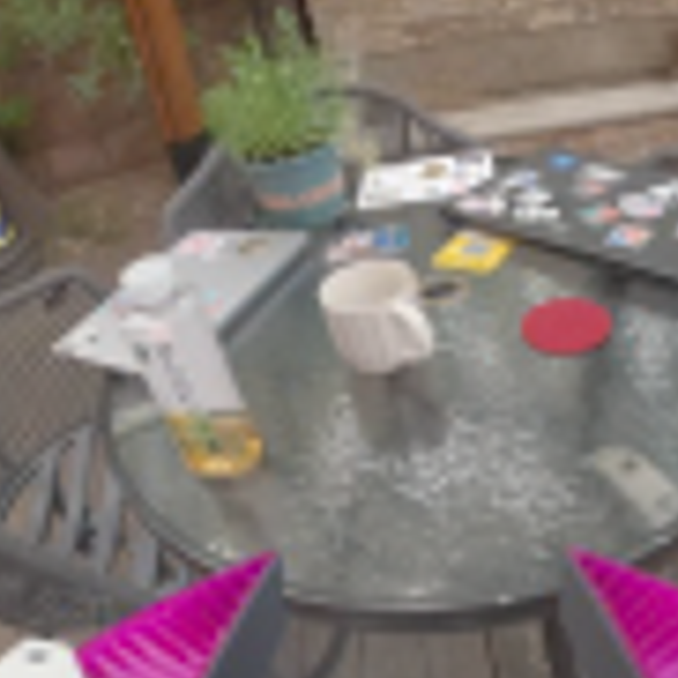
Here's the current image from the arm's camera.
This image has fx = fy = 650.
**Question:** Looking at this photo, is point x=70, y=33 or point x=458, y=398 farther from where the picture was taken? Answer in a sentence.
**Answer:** Point x=70, y=33 lies farther out.

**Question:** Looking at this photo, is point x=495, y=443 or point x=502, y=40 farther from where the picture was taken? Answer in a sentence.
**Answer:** Point x=502, y=40 lies farther out.

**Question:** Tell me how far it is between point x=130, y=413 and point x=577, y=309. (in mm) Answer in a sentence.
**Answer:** The distance is about 482 mm.

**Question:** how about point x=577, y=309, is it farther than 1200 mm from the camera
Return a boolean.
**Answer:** False

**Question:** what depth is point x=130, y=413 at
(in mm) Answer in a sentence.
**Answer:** I'd estimate 672 mm.

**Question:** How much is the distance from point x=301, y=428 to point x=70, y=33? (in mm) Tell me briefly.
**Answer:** Roughly 2669 mm in a straight line.

